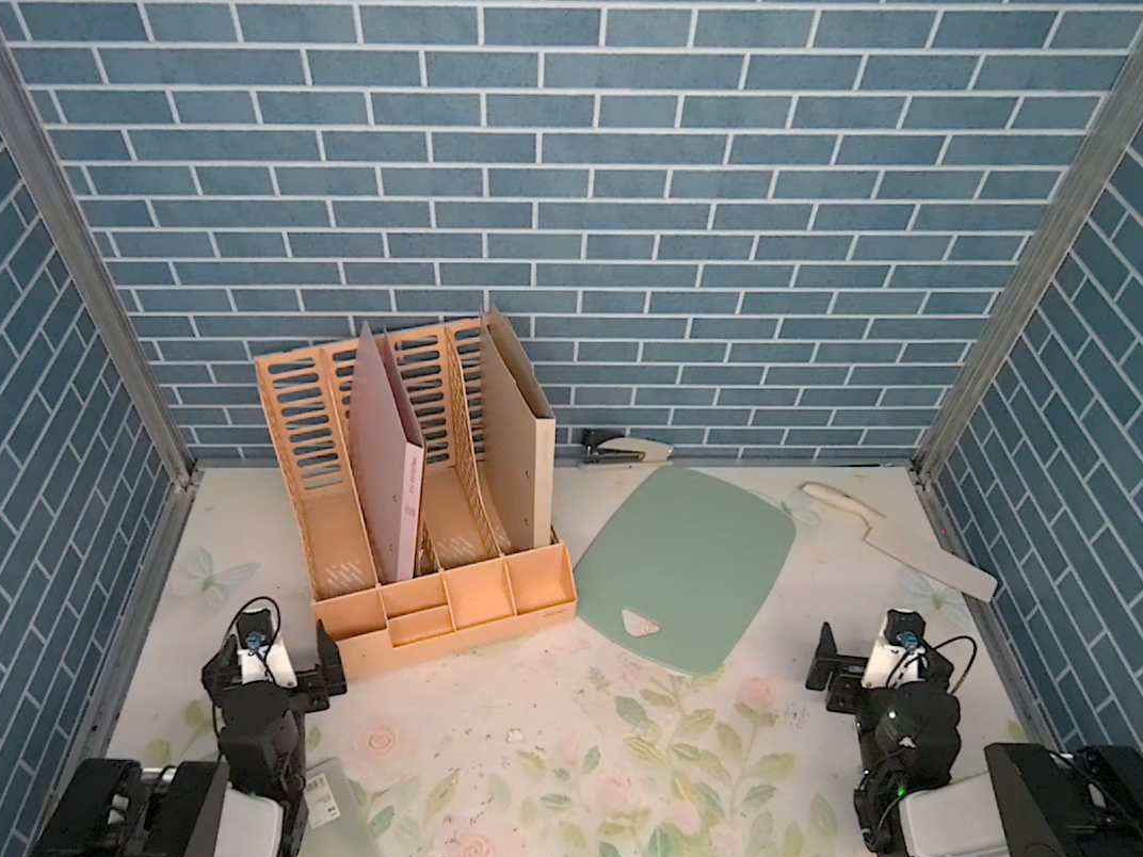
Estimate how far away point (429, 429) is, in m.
1.130
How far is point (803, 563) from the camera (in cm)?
112.4
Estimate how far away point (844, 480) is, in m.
1.233
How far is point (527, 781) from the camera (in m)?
0.911
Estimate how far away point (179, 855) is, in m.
0.466
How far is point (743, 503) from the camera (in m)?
1.200
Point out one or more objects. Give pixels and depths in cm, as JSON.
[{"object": "beige folder", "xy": [519, 466], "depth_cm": 97.4}, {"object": "pink folder", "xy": [390, 499], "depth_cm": 92.1}, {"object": "black white stapler", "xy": [597, 445], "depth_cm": 122.3}]
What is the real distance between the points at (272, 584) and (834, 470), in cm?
88.1
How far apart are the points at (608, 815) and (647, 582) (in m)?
0.335
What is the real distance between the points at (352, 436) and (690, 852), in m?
0.678
